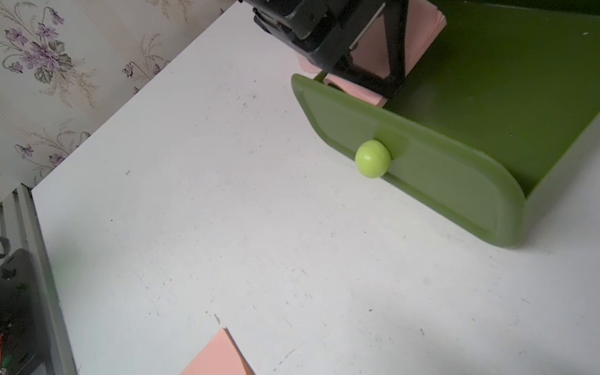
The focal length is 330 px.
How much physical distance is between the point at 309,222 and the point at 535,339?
0.539ft

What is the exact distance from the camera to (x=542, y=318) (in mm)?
162

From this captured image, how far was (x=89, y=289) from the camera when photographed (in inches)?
13.57

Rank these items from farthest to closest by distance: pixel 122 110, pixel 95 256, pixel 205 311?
pixel 122 110 > pixel 95 256 > pixel 205 311

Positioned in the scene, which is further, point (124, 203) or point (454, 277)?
point (124, 203)

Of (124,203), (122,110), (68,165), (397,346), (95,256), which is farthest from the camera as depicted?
(122,110)

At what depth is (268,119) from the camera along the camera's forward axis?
38.8 cm

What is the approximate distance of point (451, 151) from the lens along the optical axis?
0.164m

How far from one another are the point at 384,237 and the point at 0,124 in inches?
25.36

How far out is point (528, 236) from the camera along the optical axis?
189mm

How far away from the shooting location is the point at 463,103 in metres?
0.266

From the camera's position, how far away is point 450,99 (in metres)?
0.274

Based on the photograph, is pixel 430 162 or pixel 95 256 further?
pixel 95 256

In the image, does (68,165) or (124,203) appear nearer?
(124,203)

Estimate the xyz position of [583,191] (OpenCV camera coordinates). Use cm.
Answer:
(16.9, 0.3, 19.1)

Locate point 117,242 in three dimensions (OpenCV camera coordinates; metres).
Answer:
(-0.199, 0.058, 0.373)

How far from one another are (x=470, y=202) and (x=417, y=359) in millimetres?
87

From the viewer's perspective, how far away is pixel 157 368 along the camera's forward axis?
0.249 meters

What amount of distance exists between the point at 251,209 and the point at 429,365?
19.2cm

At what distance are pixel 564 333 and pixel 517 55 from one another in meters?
0.205

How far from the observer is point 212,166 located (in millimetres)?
380

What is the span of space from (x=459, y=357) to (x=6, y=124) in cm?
70.8

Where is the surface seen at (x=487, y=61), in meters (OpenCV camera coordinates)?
(0.155, -0.095, 0.280)
